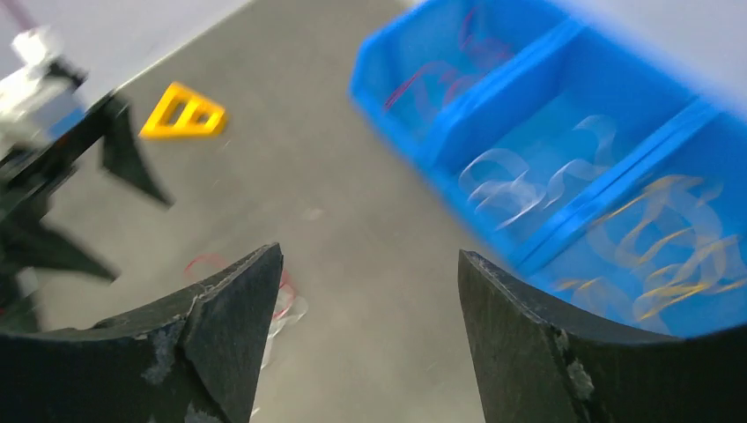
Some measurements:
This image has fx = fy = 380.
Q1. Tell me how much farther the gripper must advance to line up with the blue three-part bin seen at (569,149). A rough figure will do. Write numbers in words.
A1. Eleven inches.

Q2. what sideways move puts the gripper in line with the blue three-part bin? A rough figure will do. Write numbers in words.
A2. Right by ten inches.

